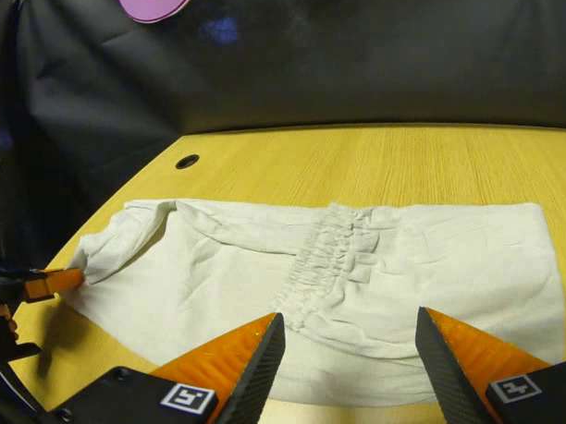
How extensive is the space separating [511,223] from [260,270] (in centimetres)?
28.3

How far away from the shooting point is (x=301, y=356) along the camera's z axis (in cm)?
22.1

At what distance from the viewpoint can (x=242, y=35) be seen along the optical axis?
449mm

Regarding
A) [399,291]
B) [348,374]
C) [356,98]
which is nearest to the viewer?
[348,374]

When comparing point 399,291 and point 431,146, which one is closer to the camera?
point 399,291

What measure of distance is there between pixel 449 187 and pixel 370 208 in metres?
0.127

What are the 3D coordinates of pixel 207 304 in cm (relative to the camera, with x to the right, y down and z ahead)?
(-8.7, 11.6, 31.0)

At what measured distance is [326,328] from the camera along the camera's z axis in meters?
0.226

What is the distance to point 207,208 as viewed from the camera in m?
0.448

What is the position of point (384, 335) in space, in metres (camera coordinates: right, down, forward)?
(0.075, 0.114, 0.208)

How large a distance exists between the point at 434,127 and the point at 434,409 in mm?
533

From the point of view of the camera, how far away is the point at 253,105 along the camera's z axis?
0.579 metres

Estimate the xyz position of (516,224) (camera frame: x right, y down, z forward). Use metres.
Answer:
(0.234, 0.019, 0.233)

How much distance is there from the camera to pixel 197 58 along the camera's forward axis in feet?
1.638

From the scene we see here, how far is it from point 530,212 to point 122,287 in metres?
0.521

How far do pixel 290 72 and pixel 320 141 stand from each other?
0.164 m

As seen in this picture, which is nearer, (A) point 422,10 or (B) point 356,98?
(A) point 422,10

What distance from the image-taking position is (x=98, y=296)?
360 millimetres

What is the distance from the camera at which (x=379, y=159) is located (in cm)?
45.4

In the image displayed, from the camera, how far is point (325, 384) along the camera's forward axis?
7.69 inches

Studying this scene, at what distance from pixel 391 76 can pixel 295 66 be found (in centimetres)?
17.9

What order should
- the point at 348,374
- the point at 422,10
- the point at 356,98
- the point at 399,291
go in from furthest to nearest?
the point at 356,98
the point at 422,10
the point at 399,291
the point at 348,374

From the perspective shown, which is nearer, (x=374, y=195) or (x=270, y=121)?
(x=374, y=195)
